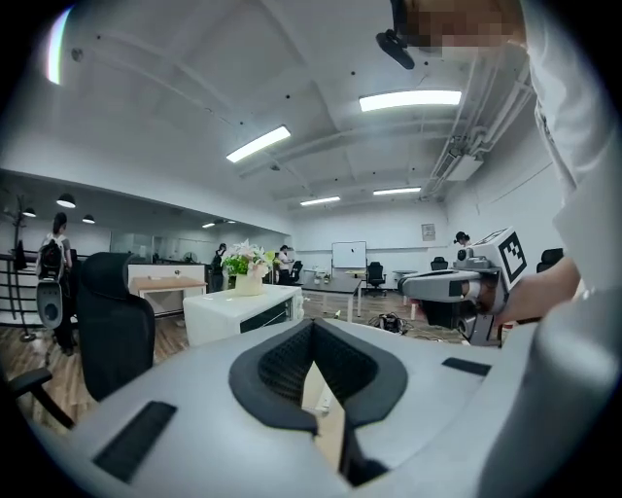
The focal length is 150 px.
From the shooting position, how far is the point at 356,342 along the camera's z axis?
0.229ft

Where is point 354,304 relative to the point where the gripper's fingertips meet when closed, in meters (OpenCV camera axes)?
(1.027, 1.298, 3.206)

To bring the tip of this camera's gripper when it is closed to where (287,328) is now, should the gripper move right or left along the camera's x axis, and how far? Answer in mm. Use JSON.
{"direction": "left", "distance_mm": 24}

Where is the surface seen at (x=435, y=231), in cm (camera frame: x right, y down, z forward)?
(410.6, -55.7, 395.1)

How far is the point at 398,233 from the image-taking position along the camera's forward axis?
4468 millimetres

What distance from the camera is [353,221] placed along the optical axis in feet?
16.81

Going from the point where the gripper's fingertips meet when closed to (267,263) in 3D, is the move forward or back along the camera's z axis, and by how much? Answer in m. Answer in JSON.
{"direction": "forward", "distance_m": 0.400}

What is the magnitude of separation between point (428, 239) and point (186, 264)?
6.65 meters

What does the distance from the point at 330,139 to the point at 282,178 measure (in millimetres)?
1911

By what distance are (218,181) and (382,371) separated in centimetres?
408.7

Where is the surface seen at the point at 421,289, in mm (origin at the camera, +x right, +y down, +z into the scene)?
(134, 49, 150)

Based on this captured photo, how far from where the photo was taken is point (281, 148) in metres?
2.91

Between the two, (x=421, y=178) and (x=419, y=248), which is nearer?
(x=421, y=178)

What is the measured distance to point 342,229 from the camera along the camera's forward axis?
525.7 cm

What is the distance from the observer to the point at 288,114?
80.86 inches

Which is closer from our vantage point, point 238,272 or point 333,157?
point 238,272

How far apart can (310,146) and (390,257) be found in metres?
4.05

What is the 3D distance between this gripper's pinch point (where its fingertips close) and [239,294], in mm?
477

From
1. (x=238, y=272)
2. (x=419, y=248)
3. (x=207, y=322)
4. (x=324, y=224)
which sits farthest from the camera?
(x=324, y=224)

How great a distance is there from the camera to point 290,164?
342.0cm

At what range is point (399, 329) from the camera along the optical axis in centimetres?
198.8

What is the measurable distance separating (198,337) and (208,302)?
119 mm

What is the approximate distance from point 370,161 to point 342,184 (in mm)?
1165

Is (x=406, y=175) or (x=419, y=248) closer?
(x=406, y=175)

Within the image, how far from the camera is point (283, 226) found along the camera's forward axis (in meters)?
5.48

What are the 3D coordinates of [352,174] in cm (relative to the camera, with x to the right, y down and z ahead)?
(115.0, -208.0, 375.7)

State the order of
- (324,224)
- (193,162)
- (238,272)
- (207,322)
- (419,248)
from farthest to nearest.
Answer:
1. (324,224)
2. (419,248)
3. (193,162)
4. (238,272)
5. (207,322)
